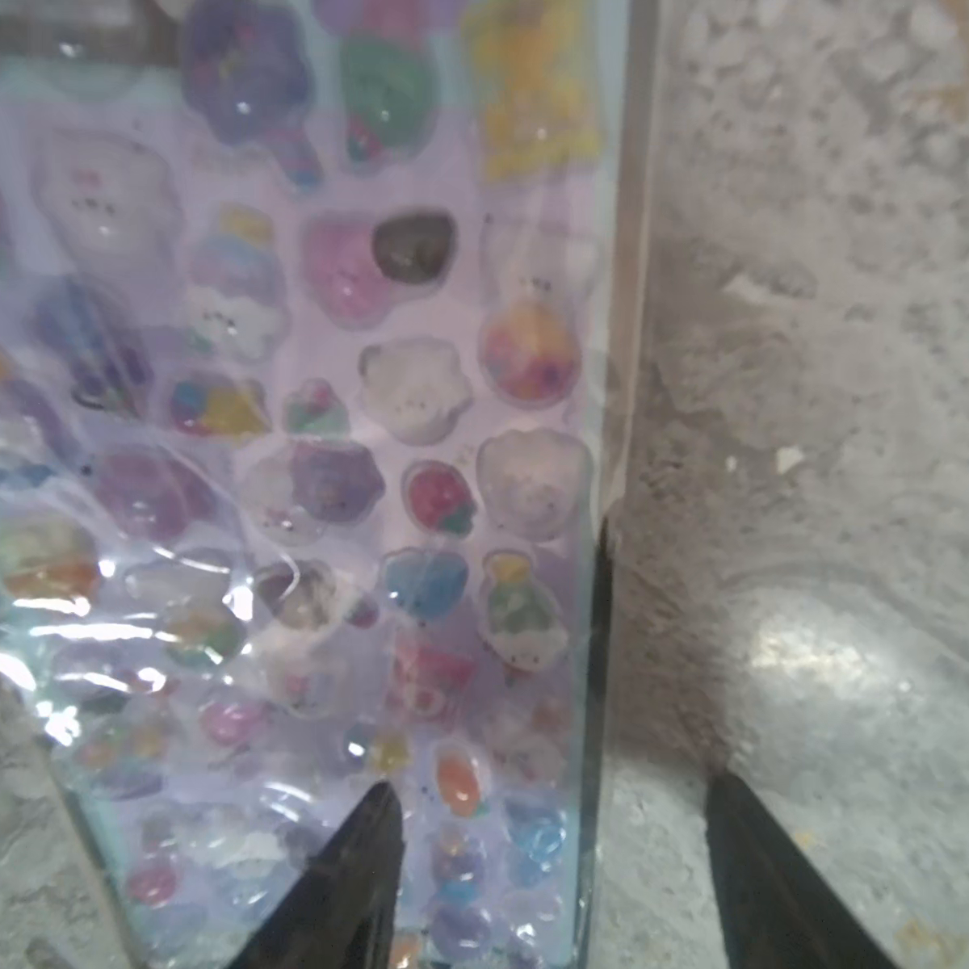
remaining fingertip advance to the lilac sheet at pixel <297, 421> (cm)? 1.0
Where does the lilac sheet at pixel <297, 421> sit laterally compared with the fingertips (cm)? left 3.6
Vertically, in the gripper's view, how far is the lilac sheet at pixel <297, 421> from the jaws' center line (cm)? up 6.2
